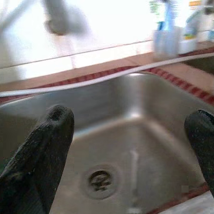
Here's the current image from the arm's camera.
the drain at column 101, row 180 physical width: 0.071 meters
